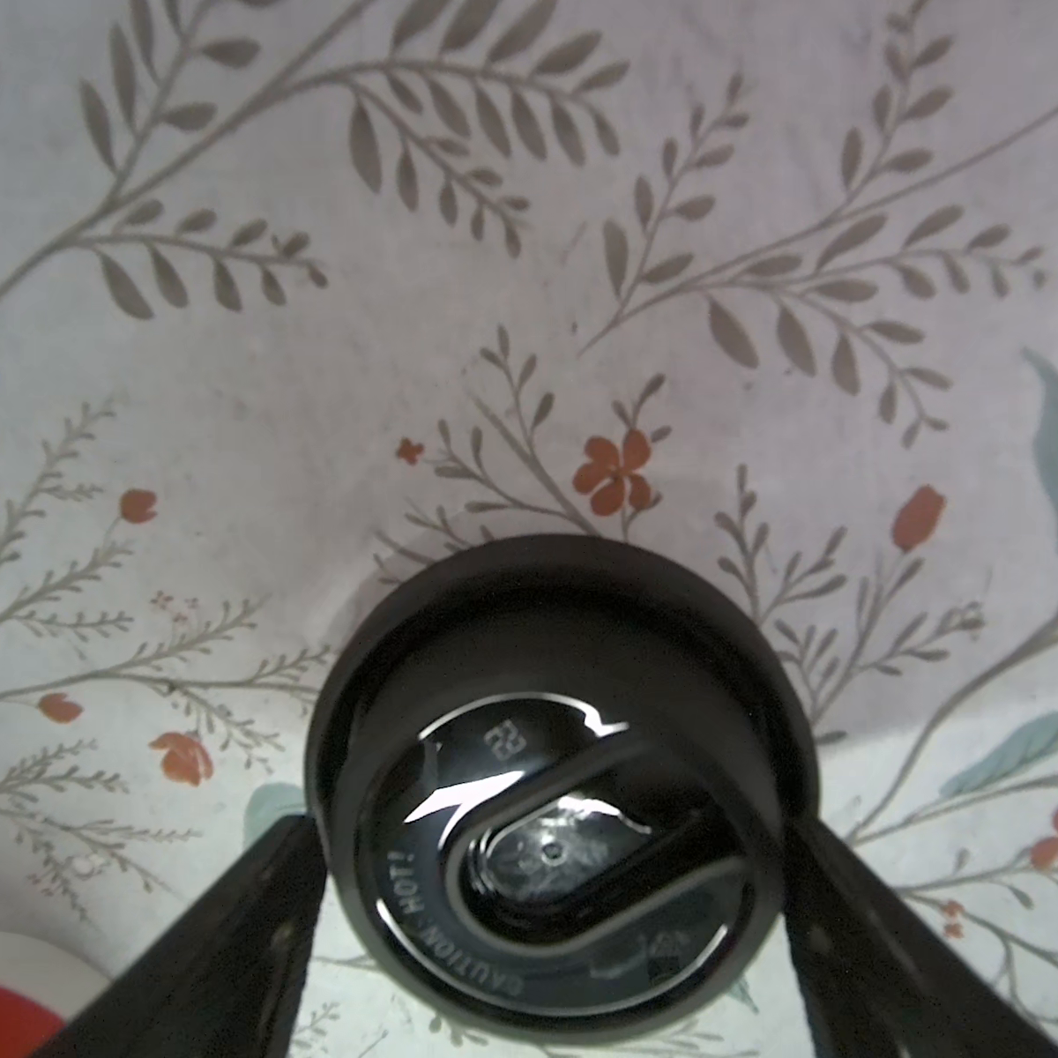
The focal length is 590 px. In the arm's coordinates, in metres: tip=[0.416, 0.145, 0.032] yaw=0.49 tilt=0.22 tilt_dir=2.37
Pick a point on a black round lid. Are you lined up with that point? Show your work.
Black round lid: at (553, 788)
Where the gripper would land: (553, 855)
Offset right in the picture ≈ 0.000 m
Offset up in the picture ≈ 0.015 m
Picture right, in the arm's axes = (cos(yaw), sin(yaw)) = (cos(0.49), sin(0.49)) = (0.882, 0.471)
Picture up, in the arm's axes = (-sin(yaw), cos(yaw)) = (-0.471, 0.882)
Move = offset right × picture right + offset up × picture up = 0.000 × (0.882, 0.471) + 0.015 × (-0.471, 0.882) = (-0.007, 0.013) m
New position = tip + move = (0.416, 0.145) + (-0.007, 0.013) = (0.409, 0.158) m
Length of the move = √((-0.007)² + 0.013²) = 0.015 m
Lined up (within 0.02 m)? 0.015 < 0.02, so yes
